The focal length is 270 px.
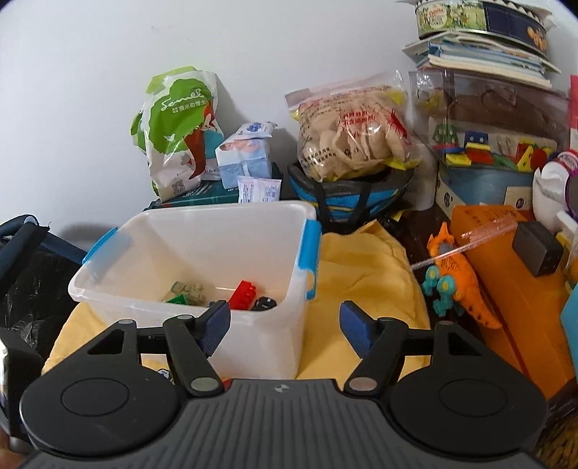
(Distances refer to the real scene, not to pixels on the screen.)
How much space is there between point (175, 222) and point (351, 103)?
15.31 inches

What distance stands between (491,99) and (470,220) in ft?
0.888

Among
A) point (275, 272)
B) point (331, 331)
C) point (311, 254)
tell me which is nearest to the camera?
point (311, 254)

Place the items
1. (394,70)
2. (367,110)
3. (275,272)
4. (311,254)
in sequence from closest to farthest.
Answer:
(311,254)
(275,272)
(367,110)
(394,70)

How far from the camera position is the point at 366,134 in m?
0.436

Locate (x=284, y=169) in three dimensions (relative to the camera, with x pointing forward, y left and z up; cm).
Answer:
(68.9, 0.2, 19.0)

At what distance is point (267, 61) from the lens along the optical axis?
1.751 feet

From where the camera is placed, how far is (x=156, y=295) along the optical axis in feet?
1.296

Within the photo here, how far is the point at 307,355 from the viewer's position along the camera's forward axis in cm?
29.2

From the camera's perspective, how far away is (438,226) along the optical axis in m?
0.513

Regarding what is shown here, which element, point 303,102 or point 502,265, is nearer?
point 502,265

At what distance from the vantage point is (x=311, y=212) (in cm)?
29.7

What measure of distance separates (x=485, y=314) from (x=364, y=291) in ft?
0.546

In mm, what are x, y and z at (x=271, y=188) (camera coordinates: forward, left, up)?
(502, 24, 100)

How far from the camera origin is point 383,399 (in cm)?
5.2

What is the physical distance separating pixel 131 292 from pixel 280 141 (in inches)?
19.61

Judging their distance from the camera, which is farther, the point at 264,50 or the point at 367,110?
the point at 264,50

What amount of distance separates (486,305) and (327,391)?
30.6 centimetres

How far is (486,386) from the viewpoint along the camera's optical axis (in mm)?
45

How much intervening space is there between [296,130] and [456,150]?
38.8 cm

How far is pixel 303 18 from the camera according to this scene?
0.462 meters

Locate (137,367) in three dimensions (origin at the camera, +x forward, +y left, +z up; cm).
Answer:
(5.7, 3.8, -3.3)

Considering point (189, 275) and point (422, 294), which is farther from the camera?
point (189, 275)
